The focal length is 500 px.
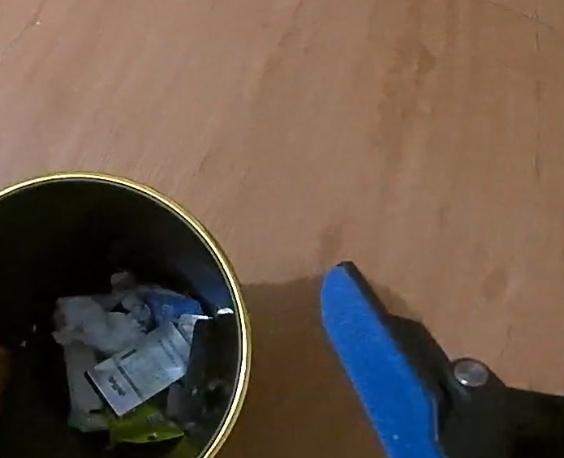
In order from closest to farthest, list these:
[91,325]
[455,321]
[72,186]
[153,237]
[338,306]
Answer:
1. [338,306]
2. [72,186]
3. [153,237]
4. [91,325]
5. [455,321]

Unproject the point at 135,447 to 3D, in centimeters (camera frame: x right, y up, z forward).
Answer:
(-13.9, -23.7, 47.9)

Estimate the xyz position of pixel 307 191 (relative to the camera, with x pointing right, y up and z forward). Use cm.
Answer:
(3.0, 4.4, 59.6)

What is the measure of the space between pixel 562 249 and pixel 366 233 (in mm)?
282

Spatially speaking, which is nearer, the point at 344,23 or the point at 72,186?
the point at 72,186

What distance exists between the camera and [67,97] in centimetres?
61.9

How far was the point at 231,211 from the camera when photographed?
58.3cm

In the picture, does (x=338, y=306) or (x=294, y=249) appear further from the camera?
(x=294, y=249)

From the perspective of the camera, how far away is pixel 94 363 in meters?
0.486

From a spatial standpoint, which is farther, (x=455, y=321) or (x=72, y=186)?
(x=455, y=321)

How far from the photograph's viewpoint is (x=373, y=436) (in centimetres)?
51.6

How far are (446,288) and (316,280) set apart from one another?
0.522ft

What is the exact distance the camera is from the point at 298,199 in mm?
592

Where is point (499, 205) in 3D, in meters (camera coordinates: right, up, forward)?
(0.285, 0.019, 0.602)

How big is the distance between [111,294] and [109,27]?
1.347ft

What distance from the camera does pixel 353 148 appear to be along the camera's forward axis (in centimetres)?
61.6

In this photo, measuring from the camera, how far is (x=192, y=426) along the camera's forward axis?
0.468 metres

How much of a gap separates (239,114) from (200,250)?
327 mm

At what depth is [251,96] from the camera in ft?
2.074

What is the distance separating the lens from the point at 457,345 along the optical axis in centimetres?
55.0

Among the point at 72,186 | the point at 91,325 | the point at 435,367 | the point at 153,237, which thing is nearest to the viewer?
the point at 435,367

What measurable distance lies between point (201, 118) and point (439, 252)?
34.2 centimetres

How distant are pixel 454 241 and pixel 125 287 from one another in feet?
1.267
